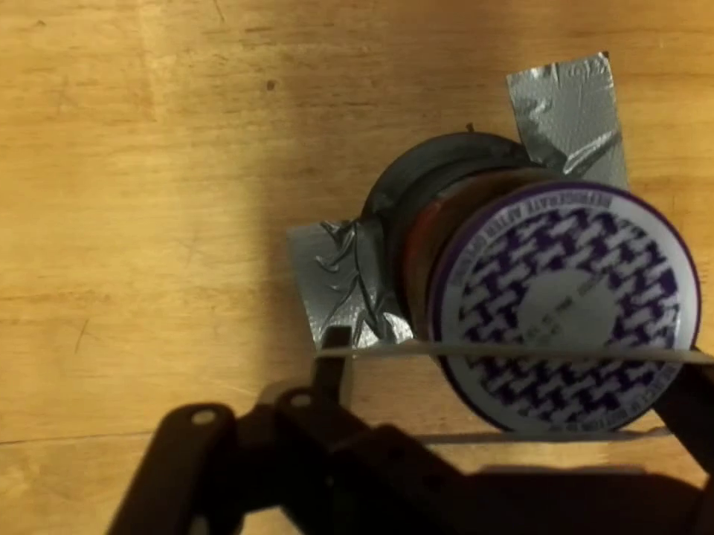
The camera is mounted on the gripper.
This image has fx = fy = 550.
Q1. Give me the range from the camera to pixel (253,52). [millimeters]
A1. About 244 millimeters

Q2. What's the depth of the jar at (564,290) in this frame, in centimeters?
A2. About 12.4 centimeters

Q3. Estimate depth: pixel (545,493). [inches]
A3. About 3.5 inches

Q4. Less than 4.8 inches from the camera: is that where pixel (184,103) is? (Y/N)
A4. N

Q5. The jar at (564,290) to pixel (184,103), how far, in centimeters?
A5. About 19.2 centimeters

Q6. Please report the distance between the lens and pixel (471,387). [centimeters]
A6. About 13.0 centimeters

